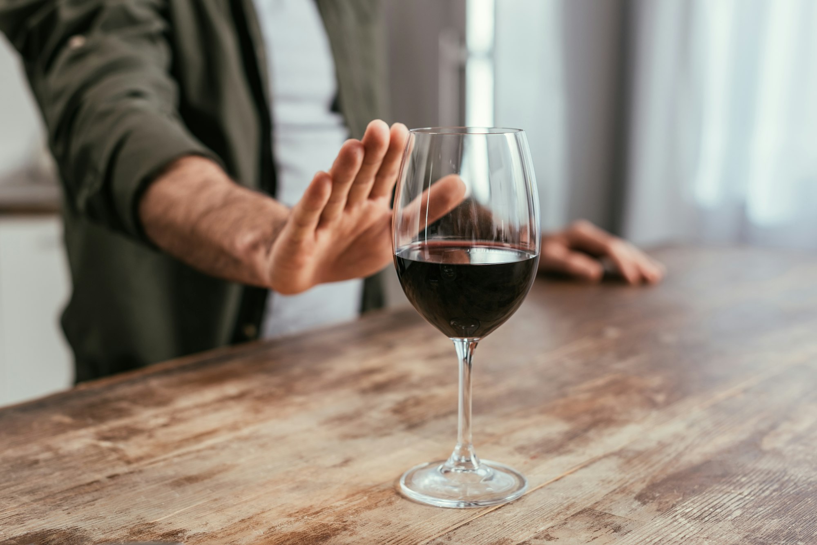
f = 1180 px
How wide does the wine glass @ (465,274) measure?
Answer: It's about 0.076 m across.
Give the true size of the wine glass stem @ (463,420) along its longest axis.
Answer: It's about 0.078 m long.
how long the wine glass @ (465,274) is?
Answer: 0.216 m end to end.
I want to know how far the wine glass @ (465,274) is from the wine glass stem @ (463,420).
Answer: I'd say 0.095 m.
